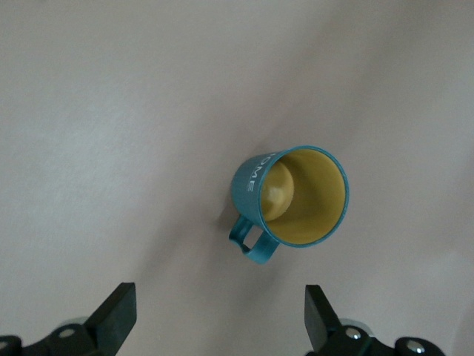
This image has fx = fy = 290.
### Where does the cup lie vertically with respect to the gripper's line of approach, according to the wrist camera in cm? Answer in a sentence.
The TCP, moving up or down in the tool frame to center on the cup, needs to go 3.4 cm up.

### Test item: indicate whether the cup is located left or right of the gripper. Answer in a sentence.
With respect to the fingers, the cup is located on the right.

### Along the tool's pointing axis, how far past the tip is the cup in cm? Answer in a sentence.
Along the gripper's pointing direction, the cup lies ahead of the fingertips by 16.8 cm.

